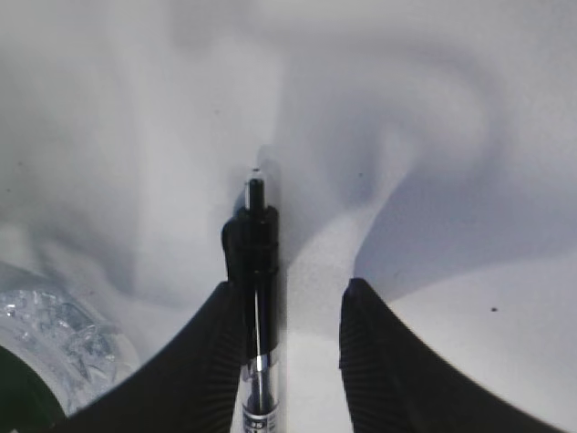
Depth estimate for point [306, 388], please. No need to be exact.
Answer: 0.15 meters
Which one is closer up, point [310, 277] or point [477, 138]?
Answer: point [477, 138]
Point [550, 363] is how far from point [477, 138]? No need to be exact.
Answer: 0.06 meters
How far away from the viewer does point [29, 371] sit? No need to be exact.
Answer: 0.13 meters
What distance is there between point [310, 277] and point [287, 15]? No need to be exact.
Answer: 0.07 meters
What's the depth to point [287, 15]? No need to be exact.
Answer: 0.10 meters
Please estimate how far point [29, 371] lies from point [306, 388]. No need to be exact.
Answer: 0.08 meters
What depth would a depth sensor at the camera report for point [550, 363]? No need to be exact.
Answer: 0.12 meters
